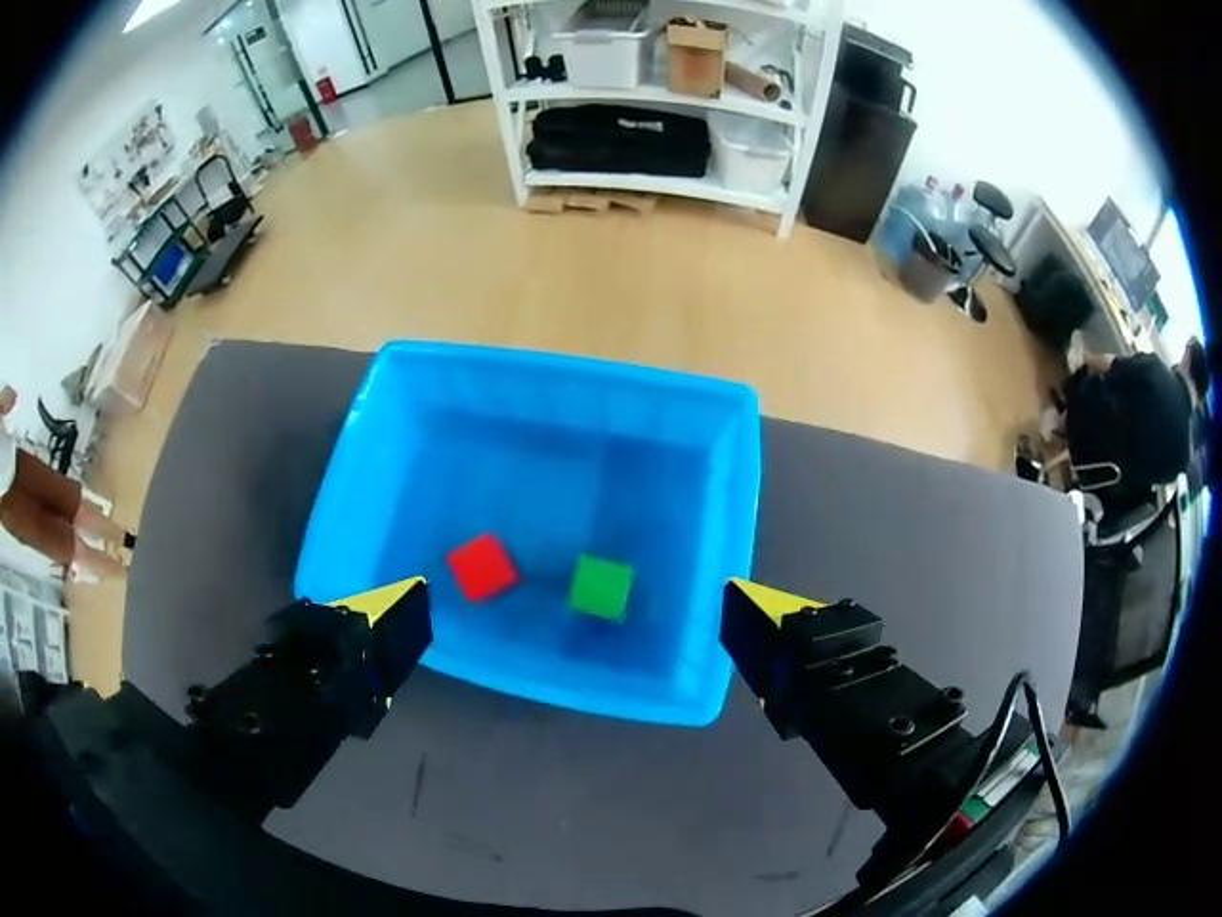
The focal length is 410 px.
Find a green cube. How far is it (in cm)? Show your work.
Position in the image: (600, 581)
Opposite edges: (572, 581), (626, 594)
Apparent span = √((626 - 572)² + (594 - 581)²) = 56 px
True span ≈ 2.9 cm
Distance from the camera = focal length · true span / apparent span = 410 · 2.9 / 56 = 21.2 cm
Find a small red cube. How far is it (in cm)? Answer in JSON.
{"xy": [482, 564], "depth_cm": 21.1}
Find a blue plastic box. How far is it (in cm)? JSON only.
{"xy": [566, 457], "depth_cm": 26.4}
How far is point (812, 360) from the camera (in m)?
1.111
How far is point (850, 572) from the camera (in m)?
0.222
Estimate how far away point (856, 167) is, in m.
1.020
